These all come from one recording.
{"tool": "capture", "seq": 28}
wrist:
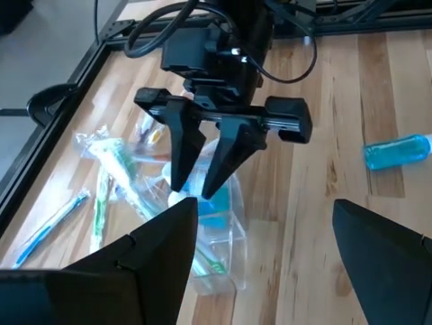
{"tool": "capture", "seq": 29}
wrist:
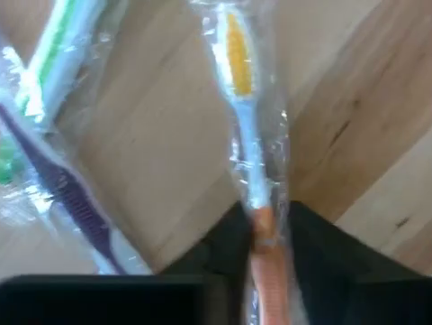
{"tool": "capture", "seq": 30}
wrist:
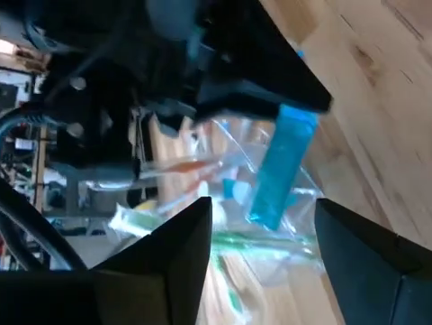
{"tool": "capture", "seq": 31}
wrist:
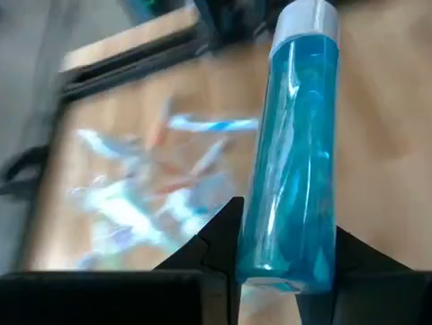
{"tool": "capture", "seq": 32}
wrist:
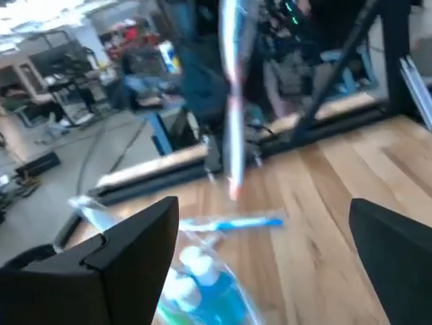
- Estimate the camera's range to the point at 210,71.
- Approx. 24.0 centimeters.
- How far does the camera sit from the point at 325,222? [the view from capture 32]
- Approx. 40.3 centimeters.
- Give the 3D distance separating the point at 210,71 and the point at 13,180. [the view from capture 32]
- Approx. 447.4 centimeters.
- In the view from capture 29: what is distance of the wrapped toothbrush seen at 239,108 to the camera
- Approx. 8.5 centimeters.
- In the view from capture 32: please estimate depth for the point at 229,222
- Approx. 48.1 centimeters.
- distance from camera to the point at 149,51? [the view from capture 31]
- Approx. 58.9 centimeters.
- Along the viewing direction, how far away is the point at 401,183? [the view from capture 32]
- Approx. 40.8 centimeters.
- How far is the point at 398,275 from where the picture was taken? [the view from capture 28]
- Approx. 6.5 centimeters.
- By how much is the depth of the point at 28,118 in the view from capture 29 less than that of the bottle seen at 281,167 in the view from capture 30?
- 6.7 centimeters.
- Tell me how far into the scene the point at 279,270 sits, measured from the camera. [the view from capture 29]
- Approx. 9.0 centimeters.
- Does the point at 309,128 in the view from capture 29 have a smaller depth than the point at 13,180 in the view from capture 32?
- Yes.
